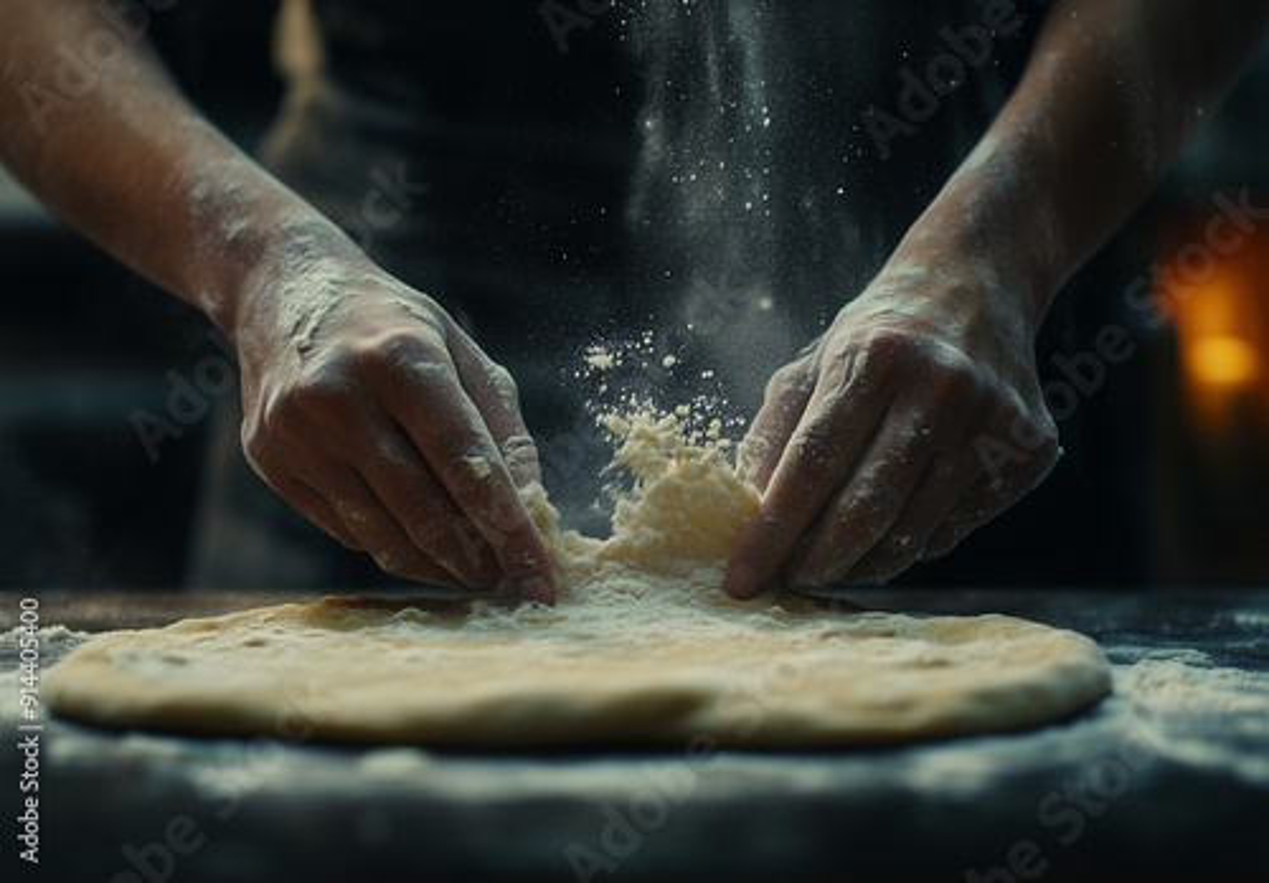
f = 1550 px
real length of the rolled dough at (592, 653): 40.0 cm
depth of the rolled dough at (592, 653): 61.6 cm
